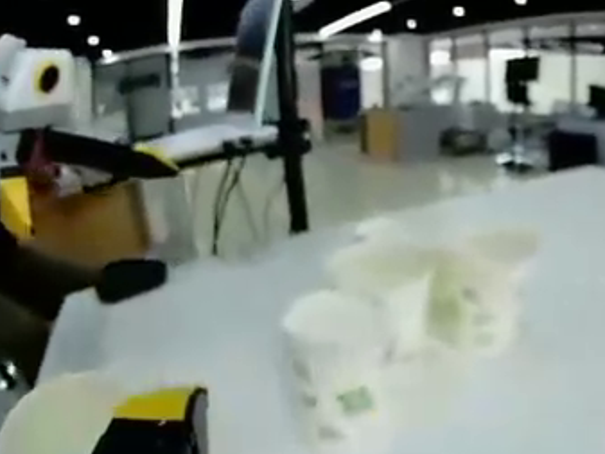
the surface at 557,302 range from camera (m):
0.3
the surface at 370,101 distance from the surface at 557,302 (m):
5.5
camera depth of the surface at 595,157 (m):
3.1
Distance (the surface at 595,157, the surface at 424,392) (m):
4.2
